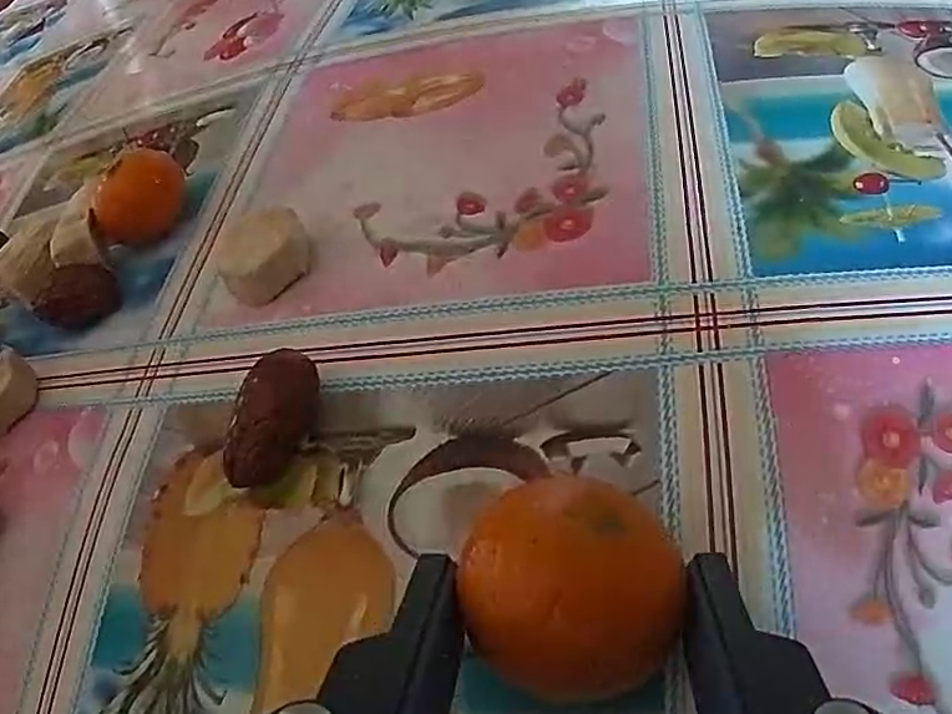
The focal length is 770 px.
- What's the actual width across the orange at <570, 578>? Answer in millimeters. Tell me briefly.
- To grasp the orange at <570, 578>, the gripper must open about 33 mm.
